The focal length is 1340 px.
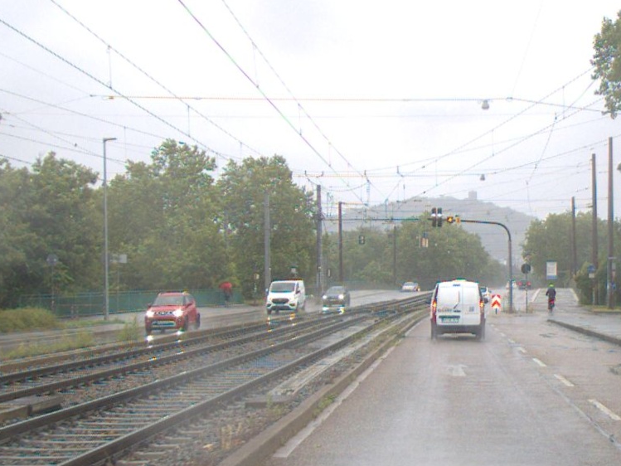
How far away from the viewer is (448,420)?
15.8 meters

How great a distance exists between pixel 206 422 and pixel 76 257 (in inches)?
2184

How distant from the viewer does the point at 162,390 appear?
70.2ft

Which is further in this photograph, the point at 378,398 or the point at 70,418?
the point at 378,398

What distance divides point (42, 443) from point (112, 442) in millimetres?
710

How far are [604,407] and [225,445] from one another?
6.82 metres

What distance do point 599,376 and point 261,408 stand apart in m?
9.14

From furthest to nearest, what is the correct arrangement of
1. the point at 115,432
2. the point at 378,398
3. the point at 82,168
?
the point at 82,168 > the point at 378,398 > the point at 115,432

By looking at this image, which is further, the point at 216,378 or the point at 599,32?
the point at 599,32

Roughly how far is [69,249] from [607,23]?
30.6 m

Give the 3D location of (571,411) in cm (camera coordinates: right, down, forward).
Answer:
(338, 222, 1711)

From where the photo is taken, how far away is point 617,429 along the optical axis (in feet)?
48.0

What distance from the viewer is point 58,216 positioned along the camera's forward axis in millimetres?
75095

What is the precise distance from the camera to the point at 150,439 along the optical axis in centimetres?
1372

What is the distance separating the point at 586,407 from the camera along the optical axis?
17.7 meters

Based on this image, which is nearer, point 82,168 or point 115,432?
point 115,432

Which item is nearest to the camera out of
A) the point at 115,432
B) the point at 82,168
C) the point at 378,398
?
the point at 115,432

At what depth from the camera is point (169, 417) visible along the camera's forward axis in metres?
17.2

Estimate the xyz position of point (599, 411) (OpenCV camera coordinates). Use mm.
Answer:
(3718, 2209, 16999)

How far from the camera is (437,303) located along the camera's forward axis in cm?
4190

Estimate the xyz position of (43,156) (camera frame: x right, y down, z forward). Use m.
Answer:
(-14.73, -4.02, 77.35)

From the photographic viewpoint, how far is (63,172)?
7861 cm

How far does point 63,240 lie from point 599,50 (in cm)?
2924
